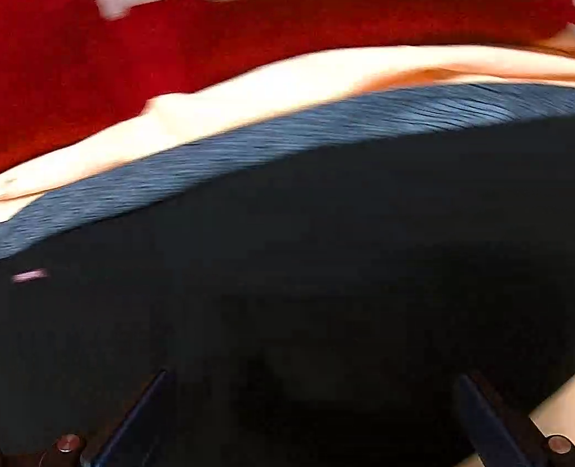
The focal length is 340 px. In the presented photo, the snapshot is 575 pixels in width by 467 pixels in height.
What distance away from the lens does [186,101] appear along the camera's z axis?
8.10 inches

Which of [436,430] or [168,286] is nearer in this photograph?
[436,430]

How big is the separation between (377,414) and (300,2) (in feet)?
0.709

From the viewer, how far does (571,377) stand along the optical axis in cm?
12.4

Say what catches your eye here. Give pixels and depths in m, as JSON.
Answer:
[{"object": "black pants", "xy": [309, 283], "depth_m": 0.165}, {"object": "grey-blue waistband", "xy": [309, 134], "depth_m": 0.194}]

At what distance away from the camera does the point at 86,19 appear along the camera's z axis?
0.453 ft

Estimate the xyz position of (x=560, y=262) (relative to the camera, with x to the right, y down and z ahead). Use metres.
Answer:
(0.153, 0.012, 0.148)

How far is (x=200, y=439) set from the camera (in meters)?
0.142

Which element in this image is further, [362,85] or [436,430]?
[362,85]

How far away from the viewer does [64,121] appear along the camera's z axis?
19.5cm

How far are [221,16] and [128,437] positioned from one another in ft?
0.644

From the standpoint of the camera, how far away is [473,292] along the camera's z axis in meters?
0.150

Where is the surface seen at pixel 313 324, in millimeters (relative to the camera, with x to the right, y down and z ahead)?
(12, 43, 157)

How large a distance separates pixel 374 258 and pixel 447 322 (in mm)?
48

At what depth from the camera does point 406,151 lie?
18.6 cm

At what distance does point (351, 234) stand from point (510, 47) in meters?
0.221

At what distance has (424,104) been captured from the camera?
193 mm
